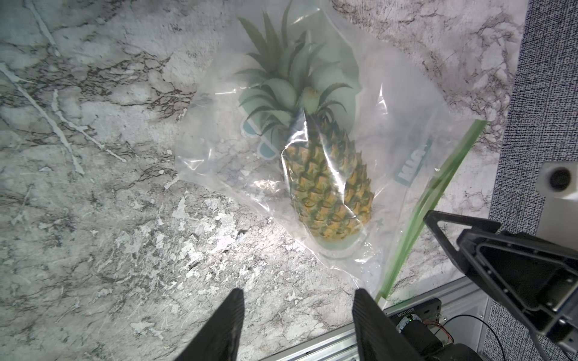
**Question:** Do I correct left or right to get aligned with the pineapple?
**Answer:** Right.

